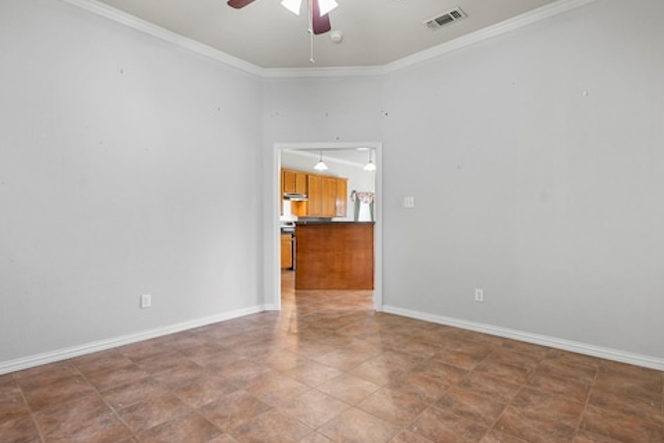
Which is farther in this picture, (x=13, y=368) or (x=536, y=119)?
(x=536, y=119)

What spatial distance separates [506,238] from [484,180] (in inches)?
23.4

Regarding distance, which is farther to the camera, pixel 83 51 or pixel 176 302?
pixel 176 302

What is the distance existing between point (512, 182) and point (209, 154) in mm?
3018

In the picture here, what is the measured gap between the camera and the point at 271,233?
421cm

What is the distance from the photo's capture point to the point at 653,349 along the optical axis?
2.74 m

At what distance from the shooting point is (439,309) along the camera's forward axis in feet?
12.6

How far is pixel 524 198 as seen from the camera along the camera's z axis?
130 inches

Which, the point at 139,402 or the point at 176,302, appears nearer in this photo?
the point at 139,402

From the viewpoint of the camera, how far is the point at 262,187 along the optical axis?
4.22 meters

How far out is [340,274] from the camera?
5602mm

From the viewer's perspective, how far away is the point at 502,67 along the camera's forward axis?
345cm

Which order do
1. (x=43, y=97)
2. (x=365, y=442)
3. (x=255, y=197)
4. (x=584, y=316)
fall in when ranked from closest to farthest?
(x=365, y=442) → (x=43, y=97) → (x=584, y=316) → (x=255, y=197)

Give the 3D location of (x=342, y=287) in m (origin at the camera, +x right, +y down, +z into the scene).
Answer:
(0.14, 1.05, 5.61)

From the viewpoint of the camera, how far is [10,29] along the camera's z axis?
2.41 meters

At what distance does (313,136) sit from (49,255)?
285 cm

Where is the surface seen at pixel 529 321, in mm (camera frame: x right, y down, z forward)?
(1748, 903, 3273)

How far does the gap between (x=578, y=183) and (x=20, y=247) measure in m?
4.37

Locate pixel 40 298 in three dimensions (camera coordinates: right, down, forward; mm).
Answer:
(-2220, 585, 2521)

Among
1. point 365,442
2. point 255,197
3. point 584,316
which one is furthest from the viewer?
point 255,197

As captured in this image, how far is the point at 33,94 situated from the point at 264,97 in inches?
90.5

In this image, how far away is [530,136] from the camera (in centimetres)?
328

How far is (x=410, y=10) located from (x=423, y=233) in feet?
7.10
